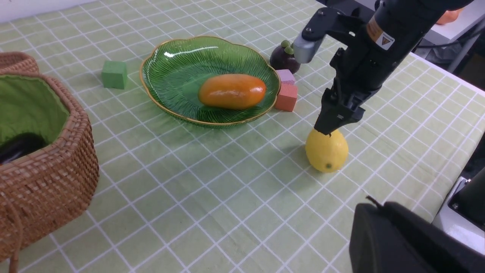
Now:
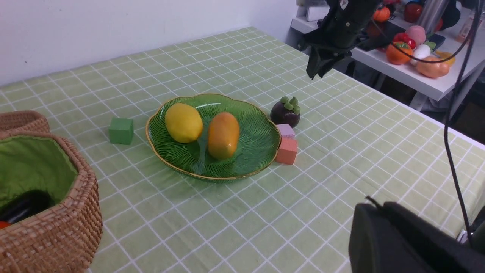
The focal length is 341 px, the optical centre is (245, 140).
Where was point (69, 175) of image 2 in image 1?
[61, 116]
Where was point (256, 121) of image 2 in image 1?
[255, 66]
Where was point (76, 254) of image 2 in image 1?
[73, 196]
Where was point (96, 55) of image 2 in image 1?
out of view
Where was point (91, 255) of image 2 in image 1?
[89, 197]
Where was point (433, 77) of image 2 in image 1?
[441, 23]
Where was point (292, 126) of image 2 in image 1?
[293, 72]
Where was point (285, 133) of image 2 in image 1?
[285, 79]
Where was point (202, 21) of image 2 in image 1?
out of view
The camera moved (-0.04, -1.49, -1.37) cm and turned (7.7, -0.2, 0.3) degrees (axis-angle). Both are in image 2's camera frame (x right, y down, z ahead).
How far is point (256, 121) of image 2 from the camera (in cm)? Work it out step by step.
In image 1: (255, 66)
Lens distortion: small
Corrected for the turn = (255, 66) rotated by (-7.7, 0.2, -0.3) degrees = (256, 113)
Disparity in y = 113 − 121 = -8 px, too small to triangulate
Depth by eye ≈ 68.5 cm
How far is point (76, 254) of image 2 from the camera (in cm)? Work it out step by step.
In image 1: (73, 196)
Lens distortion: small
Corrected for the turn = (73, 196) rotated by (-7.7, 0.2, -0.3) degrees = (69, 245)
Disparity in y = 245 − 254 = -9 px, too small to triangulate
Depth by eye ≈ 40.3 cm
